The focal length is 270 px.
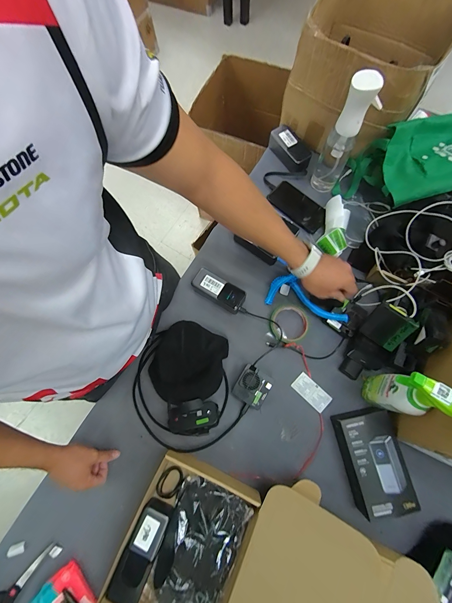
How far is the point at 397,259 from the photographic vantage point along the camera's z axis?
0.59 m

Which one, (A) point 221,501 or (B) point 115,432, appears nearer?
(A) point 221,501

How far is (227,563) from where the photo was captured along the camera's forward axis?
1.609ft

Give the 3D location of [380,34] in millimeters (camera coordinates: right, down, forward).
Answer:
(387, -671, 675)

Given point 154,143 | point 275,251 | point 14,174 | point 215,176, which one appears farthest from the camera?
point 275,251

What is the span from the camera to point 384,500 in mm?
501

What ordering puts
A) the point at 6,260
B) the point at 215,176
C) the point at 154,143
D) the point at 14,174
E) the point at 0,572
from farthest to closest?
the point at 0,572 → the point at 215,176 → the point at 154,143 → the point at 6,260 → the point at 14,174

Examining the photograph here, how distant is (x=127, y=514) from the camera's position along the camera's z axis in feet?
1.82

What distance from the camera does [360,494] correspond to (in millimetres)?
520

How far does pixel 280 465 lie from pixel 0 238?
0.62m

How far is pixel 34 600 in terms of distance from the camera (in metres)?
0.51

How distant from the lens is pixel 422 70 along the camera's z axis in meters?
0.49

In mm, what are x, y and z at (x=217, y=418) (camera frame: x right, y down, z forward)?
(-18, 248, 570)

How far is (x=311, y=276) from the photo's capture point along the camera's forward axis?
490 millimetres

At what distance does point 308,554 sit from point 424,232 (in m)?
0.68

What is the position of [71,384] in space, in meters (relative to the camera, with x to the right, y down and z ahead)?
(-0.204, 0.110, 0.355)

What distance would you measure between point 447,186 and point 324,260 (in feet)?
1.18

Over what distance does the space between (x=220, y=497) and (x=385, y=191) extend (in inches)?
30.02

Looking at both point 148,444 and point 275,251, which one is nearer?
point 275,251

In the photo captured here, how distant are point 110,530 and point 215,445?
26.6cm

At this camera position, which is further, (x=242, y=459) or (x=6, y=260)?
(x=242, y=459)

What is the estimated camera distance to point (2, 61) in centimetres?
14.7

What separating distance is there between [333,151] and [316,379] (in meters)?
0.53
